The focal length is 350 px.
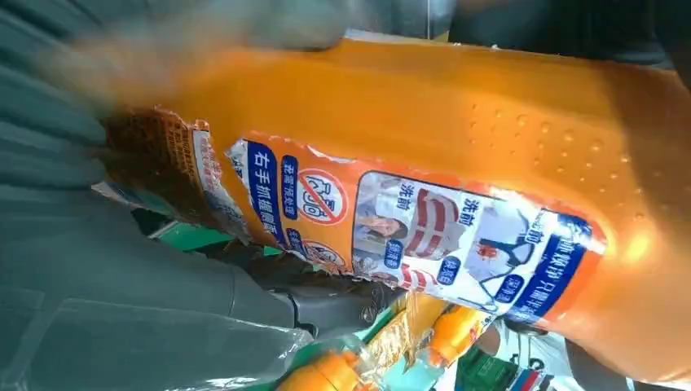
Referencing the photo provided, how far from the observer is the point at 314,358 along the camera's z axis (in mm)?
374

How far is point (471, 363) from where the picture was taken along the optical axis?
2.296 metres

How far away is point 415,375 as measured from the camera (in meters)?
0.673

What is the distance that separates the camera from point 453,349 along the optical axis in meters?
0.574
